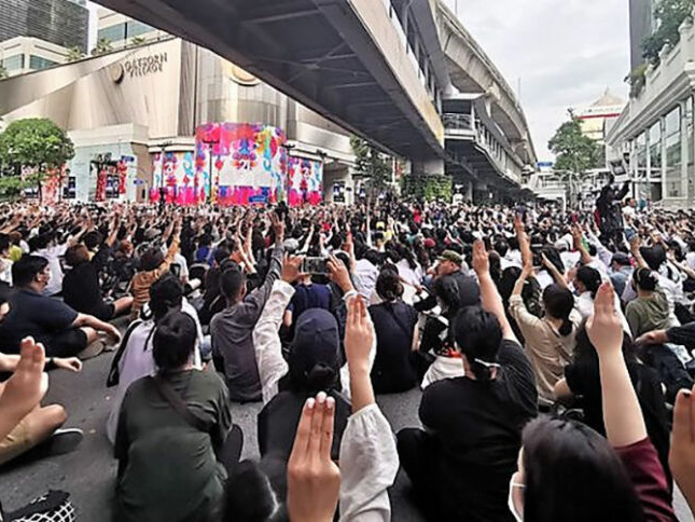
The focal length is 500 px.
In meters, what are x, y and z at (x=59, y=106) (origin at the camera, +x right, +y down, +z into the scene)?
(-29.75, -15.97, 50.45)

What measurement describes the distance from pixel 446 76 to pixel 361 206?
488 inches

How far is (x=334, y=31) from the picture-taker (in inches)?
391

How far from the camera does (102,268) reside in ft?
24.8

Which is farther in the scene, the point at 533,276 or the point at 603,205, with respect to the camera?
the point at 603,205

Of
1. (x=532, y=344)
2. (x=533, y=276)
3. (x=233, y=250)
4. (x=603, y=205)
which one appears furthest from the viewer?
(x=603, y=205)

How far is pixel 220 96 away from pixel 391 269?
138ft

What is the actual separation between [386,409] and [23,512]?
271cm

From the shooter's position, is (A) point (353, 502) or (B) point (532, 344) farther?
(B) point (532, 344)

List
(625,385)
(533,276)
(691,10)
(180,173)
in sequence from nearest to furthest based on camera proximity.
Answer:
1. (625,385)
2. (533,276)
3. (691,10)
4. (180,173)

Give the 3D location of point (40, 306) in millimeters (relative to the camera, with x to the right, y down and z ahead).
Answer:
(-2529, 378, 4014)

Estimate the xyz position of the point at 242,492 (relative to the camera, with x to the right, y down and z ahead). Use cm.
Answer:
(-27, 60, 127)

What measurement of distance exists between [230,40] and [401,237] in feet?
16.4

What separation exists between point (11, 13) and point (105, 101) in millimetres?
42387

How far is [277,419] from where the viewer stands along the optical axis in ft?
7.49

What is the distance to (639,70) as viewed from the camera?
45656 mm

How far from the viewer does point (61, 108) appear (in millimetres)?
50457

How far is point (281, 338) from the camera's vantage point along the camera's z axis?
4.48 meters

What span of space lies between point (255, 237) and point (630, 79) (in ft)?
171

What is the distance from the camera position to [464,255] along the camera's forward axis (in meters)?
6.96

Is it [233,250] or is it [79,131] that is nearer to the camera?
[233,250]

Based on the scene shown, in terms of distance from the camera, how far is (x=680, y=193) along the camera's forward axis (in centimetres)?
3566

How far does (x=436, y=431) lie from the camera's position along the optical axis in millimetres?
2315
